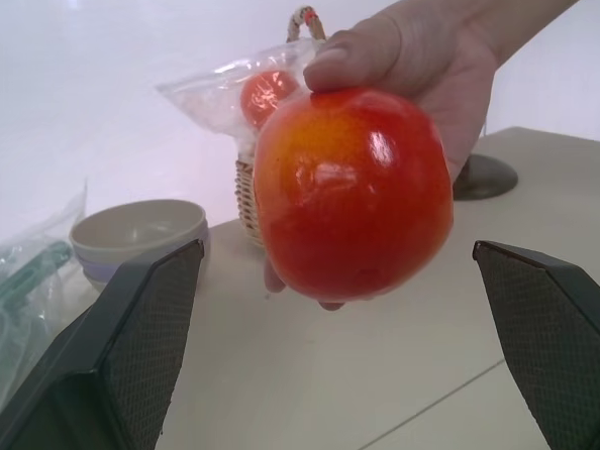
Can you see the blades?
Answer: no
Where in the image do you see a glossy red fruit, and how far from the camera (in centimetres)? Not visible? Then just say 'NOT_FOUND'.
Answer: (352, 193), 10.1cm
